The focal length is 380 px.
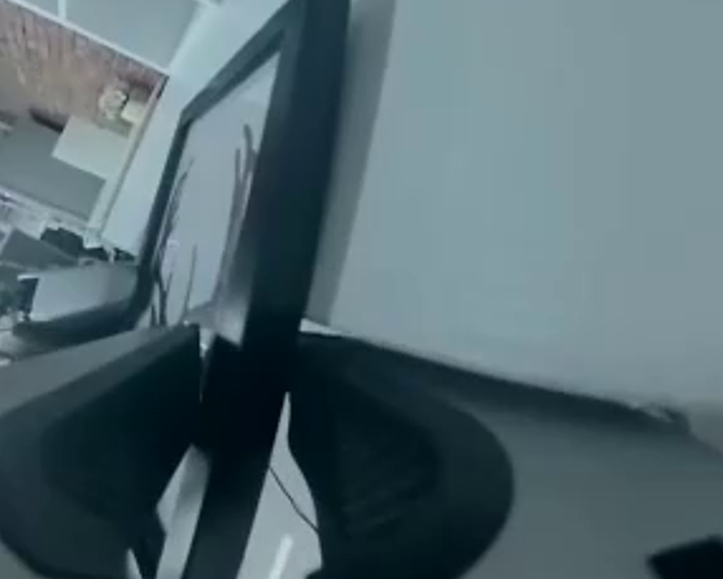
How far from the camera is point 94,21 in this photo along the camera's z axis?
467 millimetres

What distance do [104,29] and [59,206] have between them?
216.7cm

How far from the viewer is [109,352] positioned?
8.0 centimetres

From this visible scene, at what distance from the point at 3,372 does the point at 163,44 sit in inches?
30.30

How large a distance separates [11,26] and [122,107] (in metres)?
0.622

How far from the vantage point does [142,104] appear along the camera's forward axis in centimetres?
122.8

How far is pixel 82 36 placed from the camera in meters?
0.904

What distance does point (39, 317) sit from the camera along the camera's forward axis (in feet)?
0.512

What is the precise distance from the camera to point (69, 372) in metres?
0.066

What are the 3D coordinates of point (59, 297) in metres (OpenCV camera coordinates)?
(-0.145, 0.015, 0.156)

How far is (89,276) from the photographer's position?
0.516 feet

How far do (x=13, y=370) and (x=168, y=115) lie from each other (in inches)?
20.40

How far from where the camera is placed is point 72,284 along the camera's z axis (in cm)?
15.7

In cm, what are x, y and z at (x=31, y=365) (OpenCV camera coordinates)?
(-6.6, 2.2, 6.5)

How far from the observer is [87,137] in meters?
1.464

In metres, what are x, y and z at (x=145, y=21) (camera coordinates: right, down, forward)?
(-0.408, -0.509, 0.530)
